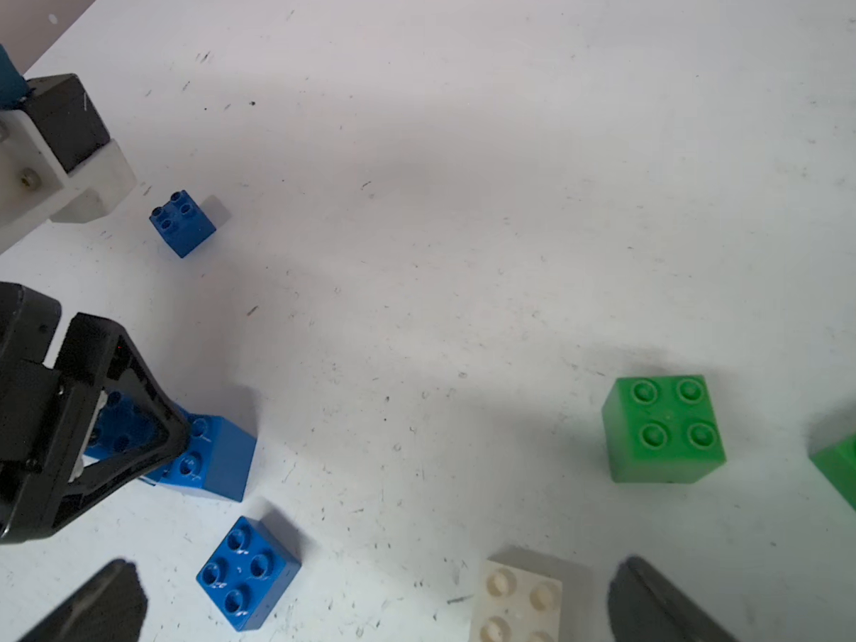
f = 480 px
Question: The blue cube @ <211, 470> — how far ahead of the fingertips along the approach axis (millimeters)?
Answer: about 104 mm

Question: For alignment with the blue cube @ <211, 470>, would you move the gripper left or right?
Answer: left

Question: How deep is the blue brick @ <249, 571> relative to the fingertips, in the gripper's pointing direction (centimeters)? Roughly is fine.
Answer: about 8 cm

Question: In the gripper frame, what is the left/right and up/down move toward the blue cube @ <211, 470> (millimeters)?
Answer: 78 mm left, 73 mm down

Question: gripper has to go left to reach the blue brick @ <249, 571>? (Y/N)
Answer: Y

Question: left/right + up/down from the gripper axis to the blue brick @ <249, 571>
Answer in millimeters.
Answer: 56 mm left, 100 mm down

